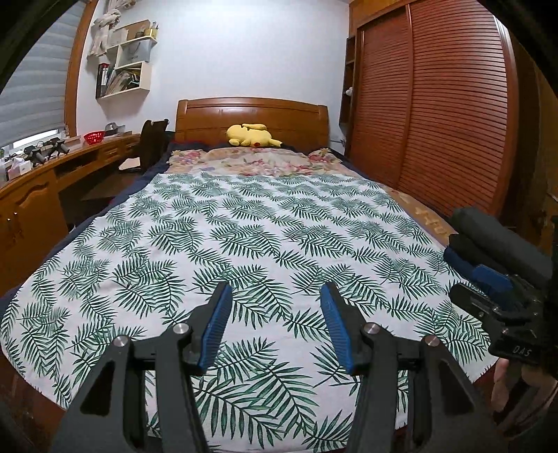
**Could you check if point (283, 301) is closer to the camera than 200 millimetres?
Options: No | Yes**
No

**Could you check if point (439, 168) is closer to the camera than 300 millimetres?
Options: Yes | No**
No

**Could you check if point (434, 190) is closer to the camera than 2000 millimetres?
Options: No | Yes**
Yes

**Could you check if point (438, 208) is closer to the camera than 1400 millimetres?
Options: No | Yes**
Yes

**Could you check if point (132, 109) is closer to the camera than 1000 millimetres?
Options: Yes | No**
No

